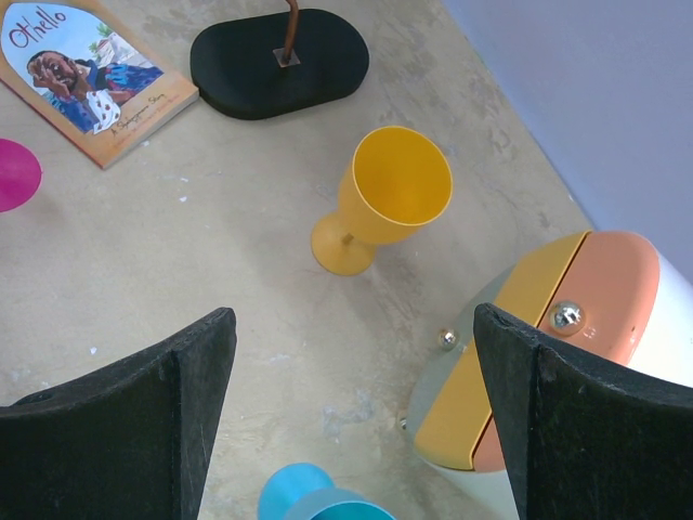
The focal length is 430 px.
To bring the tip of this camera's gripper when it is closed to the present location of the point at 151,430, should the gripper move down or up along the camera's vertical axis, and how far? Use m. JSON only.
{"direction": "down", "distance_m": 0.019}

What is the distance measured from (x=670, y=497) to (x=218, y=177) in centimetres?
45.3

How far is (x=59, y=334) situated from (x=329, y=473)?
277mm

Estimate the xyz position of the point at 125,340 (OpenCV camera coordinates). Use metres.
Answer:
(-0.208, 0.068, 0.384)

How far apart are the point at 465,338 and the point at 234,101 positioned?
1.141ft

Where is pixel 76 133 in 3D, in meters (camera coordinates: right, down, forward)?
(-0.274, -0.130, 0.414)

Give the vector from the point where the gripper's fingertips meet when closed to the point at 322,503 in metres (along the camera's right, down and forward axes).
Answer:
(-0.018, 0.131, 0.110)

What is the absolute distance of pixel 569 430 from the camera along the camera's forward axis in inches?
3.27

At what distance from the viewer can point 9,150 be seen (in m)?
0.39

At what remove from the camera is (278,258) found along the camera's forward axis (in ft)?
1.47

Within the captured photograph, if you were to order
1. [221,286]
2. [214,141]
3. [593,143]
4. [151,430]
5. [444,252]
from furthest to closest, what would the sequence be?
1. [593,143]
2. [444,252]
3. [214,141]
4. [221,286]
5. [151,430]

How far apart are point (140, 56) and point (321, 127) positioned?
20.7cm

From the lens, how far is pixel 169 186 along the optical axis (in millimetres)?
433

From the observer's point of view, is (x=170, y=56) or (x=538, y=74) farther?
(x=538, y=74)

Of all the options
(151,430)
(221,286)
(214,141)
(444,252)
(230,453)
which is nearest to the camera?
(151,430)

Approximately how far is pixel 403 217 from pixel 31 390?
350 millimetres

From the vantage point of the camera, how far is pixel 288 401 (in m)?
0.41

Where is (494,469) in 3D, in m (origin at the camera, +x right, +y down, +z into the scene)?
(0.086, 0.124, 0.257)

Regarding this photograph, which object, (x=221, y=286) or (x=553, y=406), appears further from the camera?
(x=221, y=286)

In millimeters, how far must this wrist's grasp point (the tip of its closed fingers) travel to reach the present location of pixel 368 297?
319

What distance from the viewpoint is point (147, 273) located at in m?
0.41

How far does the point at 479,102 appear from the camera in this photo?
600mm

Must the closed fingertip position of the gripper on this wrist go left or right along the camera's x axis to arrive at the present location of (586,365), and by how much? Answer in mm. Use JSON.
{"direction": "right", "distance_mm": 50}

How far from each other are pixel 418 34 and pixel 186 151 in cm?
37.2

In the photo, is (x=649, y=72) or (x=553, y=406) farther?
(x=649, y=72)

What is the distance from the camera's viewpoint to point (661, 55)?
471mm

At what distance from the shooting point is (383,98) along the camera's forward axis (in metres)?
0.55
